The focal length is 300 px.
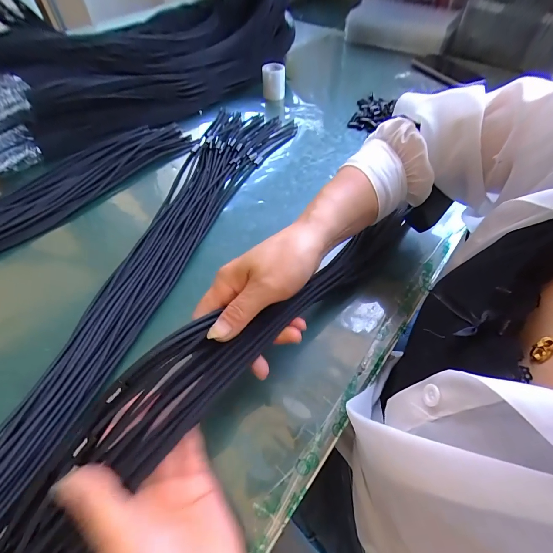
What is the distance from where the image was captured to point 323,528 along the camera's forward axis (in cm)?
36.3

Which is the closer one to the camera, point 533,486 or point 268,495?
point 533,486

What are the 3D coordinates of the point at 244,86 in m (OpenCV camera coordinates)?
(-0.069, -0.412, 0.661)

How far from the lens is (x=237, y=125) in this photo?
550 mm

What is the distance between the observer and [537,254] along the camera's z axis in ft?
0.620

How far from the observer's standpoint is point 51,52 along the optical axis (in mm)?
509

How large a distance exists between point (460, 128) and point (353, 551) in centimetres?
44.6

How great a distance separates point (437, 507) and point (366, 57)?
98.5 cm

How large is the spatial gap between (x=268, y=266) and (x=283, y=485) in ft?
0.565

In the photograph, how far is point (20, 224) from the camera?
40.3cm

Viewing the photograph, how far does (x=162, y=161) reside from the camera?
510 mm

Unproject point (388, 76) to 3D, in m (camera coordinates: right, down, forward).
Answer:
(0.264, -0.471, 0.718)

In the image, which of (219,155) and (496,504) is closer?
(496,504)

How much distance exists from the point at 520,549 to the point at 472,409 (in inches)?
2.19

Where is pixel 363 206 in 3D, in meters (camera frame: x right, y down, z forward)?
(0.081, -0.065, 0.283)

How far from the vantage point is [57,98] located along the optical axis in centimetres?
47.5

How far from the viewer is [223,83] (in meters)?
0.617

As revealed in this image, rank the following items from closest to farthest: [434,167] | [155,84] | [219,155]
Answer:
[434,167] < [219,155] < [155,84]

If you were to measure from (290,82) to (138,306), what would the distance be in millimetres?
708

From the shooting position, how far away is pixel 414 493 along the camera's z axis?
0.543ft

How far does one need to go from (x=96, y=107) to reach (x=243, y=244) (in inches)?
14.54

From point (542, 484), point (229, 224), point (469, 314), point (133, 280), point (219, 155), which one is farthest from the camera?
point (219, 155)

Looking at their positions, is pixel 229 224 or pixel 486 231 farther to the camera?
pixel 229 224
